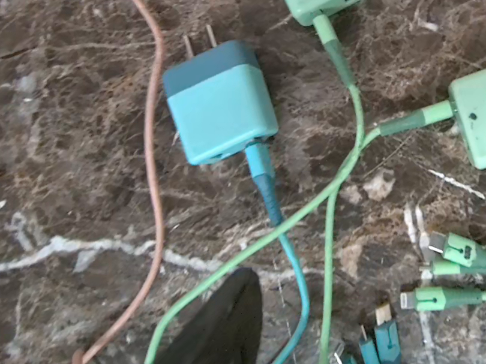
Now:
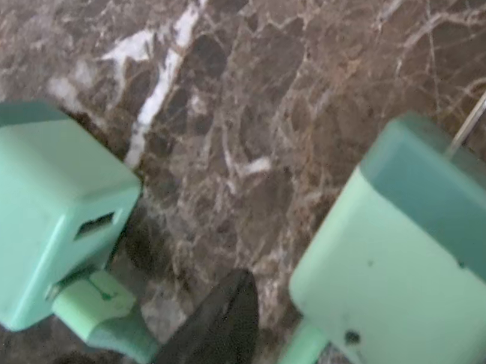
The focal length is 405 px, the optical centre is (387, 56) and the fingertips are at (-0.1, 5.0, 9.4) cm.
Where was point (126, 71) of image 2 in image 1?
out of view
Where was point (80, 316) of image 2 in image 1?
[325, 32]
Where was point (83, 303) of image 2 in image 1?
[327, 28]
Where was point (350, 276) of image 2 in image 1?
out of view
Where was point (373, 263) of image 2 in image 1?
out of view
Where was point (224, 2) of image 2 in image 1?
out of view
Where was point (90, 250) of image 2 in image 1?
[335, 7]
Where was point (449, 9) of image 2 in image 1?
out of view
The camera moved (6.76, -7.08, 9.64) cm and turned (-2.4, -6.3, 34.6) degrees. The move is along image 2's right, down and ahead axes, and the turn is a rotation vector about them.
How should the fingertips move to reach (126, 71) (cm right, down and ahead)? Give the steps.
Same point in image 1: out of view, so can't triangulate
Depth ≈ 12.9 cm
Right of the camera = (x − centre x) × depth / focal length = (126 − 387) × 12.9 / 405 = -8.3 cm
Down from the camera = (y − centre y) × depth / focal length = (71 − 56) × 12.9 / 405 = 0.5 cm
Offset = (right, down, depth) − fingertips = (-8.3, 0.5, 12.9) − (-0.1, 5.0, 9.4) = (-8.2, -4.5, 3.5) cm
Between the fingers? no
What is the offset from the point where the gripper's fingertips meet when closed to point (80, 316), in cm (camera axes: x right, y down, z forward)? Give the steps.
Same point in image 1: (325, 32)
Lens distortion: small
With the camera's turn undone = (325, 32) rotated by (2.4, 6.3, -34.6) degrees = (360, 42)
Disparity in x = 360 − 80 = 280 px
Pixels from centre = 360 − 387 = -27 px
Depth = (focal length × move right − pixels from centre × move ahead) / disparity = (405 × 6.76 − (-27) × 9.64) / 280 = (2737.8 − (-260.28)) / 280 = 2998.08 / 280 = 10.7 cm
Right of the camera ≈ -8.2 cm
Down from the camera ≈ 6.5 cm
Offset = (right, down, depth) − fingertips = (-8.2, 6.5, 10.7) − (-0.1, 5.0, 9.4) = (-8.1, 1.5, 1.3) cm
Between the fingers? no
